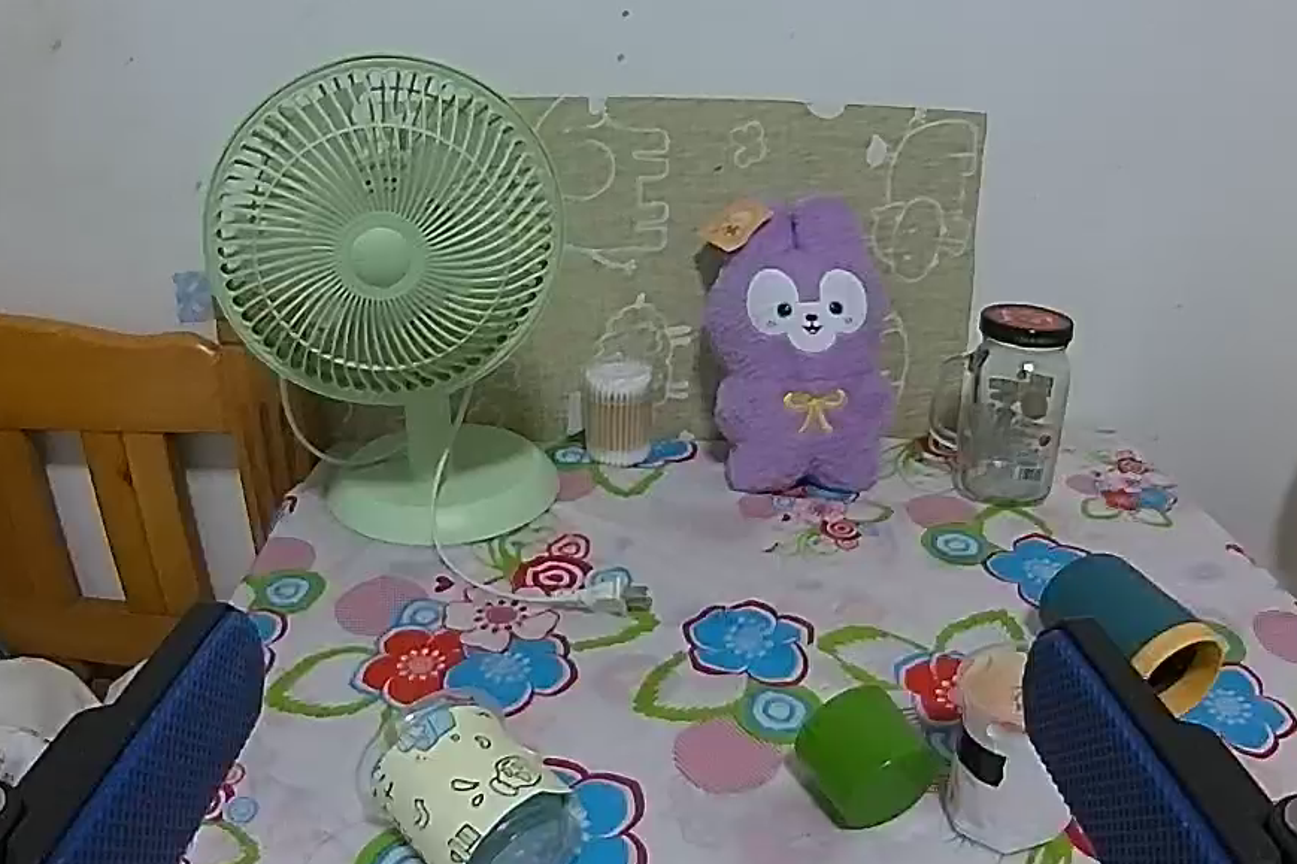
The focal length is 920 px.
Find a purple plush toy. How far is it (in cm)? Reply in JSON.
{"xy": [797, 305], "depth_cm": 67.3}
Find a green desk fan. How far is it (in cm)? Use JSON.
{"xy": [384, 211], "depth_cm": 50.3}
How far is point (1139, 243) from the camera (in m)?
0.74
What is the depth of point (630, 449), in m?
0.74
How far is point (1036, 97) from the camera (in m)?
0.70
